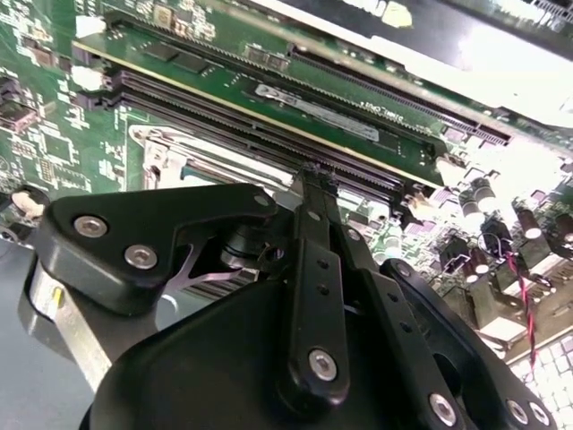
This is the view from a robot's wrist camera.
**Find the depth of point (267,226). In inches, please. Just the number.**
4.3

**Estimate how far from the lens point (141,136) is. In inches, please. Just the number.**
6.8

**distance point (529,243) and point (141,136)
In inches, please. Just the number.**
7.6

